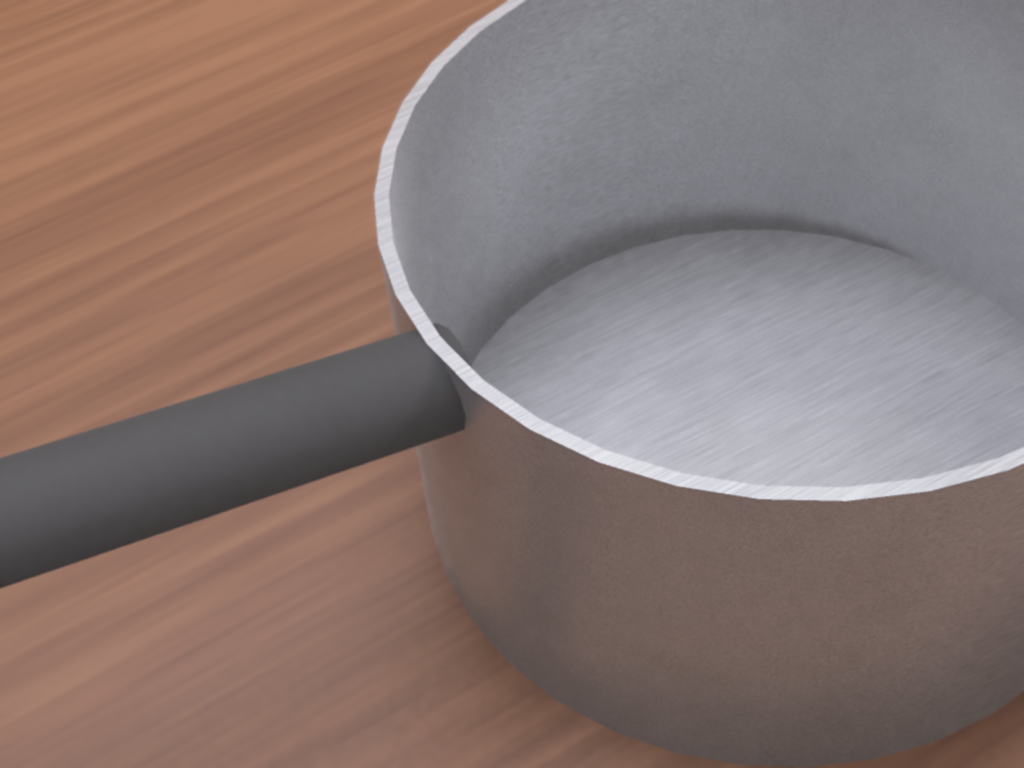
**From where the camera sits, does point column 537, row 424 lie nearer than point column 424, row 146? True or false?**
True

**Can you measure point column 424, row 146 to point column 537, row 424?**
3.8 inches

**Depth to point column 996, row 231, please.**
18.2 inches

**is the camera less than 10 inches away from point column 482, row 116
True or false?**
False

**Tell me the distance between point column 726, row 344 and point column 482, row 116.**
3.6 inches

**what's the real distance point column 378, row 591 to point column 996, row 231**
7.0 inches

